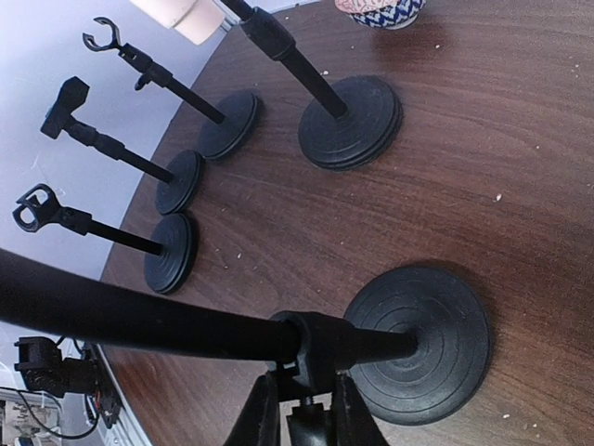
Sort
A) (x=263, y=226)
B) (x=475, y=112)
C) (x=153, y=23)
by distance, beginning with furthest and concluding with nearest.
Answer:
(x=153, y=23)
(x=263, y=226)
(x=475, y=112)

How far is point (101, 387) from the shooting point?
402 mm

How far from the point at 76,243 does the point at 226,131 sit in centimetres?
44.0

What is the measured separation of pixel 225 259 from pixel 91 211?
0.43 meters

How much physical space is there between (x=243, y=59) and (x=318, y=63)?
18.9cm

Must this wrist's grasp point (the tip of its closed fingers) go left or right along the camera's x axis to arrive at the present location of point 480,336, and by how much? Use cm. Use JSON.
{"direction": "right", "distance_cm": 10.8}

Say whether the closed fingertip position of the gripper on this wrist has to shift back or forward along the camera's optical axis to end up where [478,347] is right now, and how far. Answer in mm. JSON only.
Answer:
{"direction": "forward", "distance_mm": 69}

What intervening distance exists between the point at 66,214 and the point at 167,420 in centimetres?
27.1

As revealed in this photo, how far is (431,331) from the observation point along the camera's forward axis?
182mm

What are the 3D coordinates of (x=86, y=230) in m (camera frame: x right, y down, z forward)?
(-0.245, 0.011, 0.302)

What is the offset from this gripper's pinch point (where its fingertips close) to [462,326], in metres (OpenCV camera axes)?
(0.099, 0.011, 0.079)

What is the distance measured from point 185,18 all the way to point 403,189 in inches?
7.85

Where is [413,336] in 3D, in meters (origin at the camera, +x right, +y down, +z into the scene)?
(0.071, 0.073, 0.182)

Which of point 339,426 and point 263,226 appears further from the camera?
point 263,226

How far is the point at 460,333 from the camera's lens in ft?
0.56

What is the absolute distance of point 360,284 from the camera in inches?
9.45

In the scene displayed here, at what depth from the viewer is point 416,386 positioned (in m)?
0.17

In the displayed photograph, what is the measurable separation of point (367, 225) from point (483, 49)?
21.0 centimetres

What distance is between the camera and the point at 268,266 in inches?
11.77

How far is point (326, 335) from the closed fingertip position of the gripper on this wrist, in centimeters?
2.0

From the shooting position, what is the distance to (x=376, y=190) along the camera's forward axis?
26.1 centimetres

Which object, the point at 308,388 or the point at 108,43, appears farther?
the point at 108,43

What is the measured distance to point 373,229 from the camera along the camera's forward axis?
250 mm

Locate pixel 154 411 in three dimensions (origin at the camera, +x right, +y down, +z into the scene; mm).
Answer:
(-191, 247, 327)

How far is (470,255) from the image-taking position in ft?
0.65

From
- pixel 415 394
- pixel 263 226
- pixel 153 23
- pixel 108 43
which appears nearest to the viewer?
pixel 415 394

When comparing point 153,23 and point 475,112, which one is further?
point 153,23
